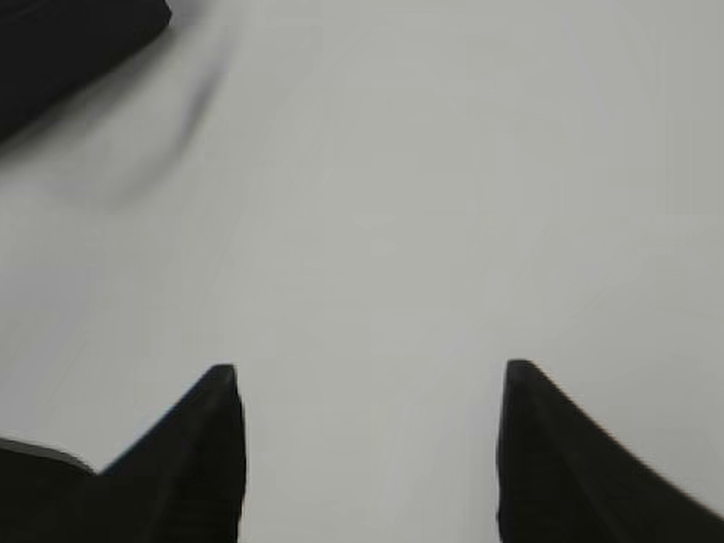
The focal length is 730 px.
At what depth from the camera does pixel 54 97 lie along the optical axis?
17.34 inches

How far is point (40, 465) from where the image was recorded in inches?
13.50

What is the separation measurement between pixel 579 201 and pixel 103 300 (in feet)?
0.902

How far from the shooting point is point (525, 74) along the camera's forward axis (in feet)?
1.624

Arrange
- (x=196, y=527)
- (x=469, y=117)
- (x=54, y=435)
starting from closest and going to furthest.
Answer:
(x=196, y=527) < (x=54, y=435) < (x=469, y=117)

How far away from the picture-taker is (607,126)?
0.469 metres

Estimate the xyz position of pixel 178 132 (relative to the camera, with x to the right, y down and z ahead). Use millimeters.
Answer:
(-113, -86, 451)

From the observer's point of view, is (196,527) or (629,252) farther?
(629,252)

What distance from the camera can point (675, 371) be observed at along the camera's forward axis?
1.219 feet

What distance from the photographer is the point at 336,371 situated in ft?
1.196

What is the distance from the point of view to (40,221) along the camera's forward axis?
408 mm

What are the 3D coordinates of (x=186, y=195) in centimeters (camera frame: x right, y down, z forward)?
(-10.2, -4.4, 42.4)

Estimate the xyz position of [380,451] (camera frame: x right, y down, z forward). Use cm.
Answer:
(0.9, 8.4, 34.2)

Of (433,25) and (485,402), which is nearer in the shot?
(485,402)

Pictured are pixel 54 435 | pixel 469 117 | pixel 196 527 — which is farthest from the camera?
pixel 469 117

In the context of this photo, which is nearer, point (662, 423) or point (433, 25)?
point (662, 423)

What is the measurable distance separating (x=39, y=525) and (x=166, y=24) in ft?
1.581

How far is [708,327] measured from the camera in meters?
0.387

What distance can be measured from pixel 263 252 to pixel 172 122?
0.117 m

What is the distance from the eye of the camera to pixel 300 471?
336mm

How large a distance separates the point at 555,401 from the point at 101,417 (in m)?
0.290

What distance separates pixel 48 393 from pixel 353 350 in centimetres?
14.7

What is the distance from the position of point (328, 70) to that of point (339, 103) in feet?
0.104
